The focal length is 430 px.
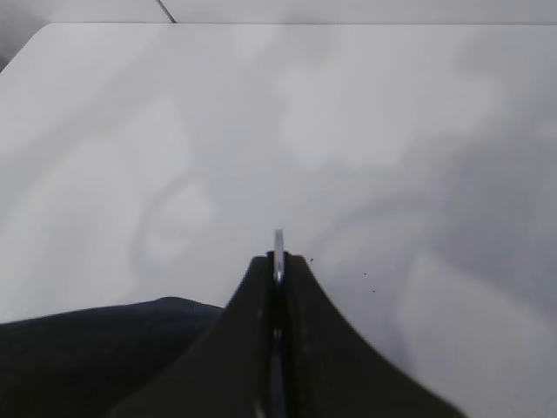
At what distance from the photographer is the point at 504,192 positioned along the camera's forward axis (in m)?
0.24

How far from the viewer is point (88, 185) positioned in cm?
41.1

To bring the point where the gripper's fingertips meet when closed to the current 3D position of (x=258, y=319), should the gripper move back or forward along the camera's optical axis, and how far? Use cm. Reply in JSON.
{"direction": "back", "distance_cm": 3.7}

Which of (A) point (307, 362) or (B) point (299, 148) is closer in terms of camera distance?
(A) point (307, 362)

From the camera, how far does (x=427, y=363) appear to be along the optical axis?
218mm

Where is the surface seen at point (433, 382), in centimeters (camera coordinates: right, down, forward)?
(7.6, 9.4, 21.3)

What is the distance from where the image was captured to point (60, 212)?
40.4 centimetres

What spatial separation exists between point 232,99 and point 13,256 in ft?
0.81

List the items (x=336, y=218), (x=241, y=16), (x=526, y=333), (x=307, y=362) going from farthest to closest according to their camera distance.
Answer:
1. (x=241, y=16)
2. (x=336, y=218)
3. (x=526, y=333)
4. (x=307, y=362)

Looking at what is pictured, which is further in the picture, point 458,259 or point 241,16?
point 241,16

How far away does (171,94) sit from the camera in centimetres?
43.4

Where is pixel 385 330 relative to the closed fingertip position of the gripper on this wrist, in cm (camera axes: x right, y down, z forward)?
(5.9, 4.9, 11.3)

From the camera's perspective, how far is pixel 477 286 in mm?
226

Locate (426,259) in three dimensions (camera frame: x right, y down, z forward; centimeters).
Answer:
(8.3, 3.8, 24.4)

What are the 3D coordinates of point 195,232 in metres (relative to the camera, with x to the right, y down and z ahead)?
(-0.065, 0.030, 0.328)

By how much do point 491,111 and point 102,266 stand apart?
1.015 feet

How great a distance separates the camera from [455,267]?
23.6 cm

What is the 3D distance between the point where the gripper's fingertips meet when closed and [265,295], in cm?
2.9

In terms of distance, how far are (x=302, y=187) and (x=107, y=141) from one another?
0.23 metres

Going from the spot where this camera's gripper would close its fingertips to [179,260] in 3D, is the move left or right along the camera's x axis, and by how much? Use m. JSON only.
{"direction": "left", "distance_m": 0.074}

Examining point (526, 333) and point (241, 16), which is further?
point (241, 16)

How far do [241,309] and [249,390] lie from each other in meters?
0.03

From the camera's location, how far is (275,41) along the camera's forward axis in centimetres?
40.8

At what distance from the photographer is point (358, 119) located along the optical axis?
1.041 feet

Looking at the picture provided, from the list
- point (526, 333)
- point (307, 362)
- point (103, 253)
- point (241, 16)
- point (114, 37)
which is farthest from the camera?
point (114, 37)

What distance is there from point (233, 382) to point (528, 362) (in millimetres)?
191

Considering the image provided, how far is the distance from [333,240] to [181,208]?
0.14 meters
